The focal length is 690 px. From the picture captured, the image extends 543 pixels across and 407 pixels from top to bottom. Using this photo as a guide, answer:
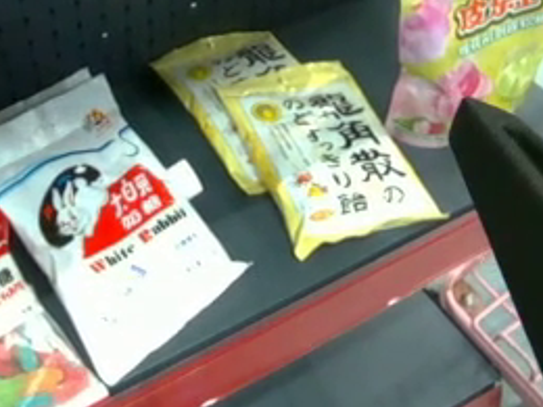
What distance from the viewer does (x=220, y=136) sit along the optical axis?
0.600m

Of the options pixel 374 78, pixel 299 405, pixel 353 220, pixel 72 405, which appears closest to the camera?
pixel 72 405

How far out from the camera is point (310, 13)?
74.2cm

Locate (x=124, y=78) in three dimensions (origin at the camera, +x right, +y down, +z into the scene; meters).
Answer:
(-0.142, -0.121, 0.641)

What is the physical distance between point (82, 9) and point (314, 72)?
0.737 ft

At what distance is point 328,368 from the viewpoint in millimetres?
926

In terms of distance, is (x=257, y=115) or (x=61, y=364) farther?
(x=257, y=115)

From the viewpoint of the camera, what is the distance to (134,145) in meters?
0.536

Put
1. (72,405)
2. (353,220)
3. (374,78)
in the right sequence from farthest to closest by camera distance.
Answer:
(374,78) → (353,220) → (72,405)

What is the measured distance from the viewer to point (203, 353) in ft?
1.632

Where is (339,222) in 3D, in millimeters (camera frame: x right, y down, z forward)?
(49, 13, 553)

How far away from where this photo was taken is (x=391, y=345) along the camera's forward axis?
95.6 cm

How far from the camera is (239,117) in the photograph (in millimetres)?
598

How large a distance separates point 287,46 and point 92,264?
0.333m

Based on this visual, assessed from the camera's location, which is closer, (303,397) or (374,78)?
(374,78)

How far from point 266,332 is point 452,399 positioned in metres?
0.485

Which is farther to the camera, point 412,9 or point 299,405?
point 299,405

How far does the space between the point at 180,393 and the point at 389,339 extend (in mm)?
517

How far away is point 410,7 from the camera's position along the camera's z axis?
1.781 feet

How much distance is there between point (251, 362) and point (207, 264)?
0.263 ft

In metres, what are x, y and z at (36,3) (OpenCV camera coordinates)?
(-0.195, -0.167, 0.536)

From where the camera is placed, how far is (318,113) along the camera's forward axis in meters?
0.615

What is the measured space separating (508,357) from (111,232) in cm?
64.0
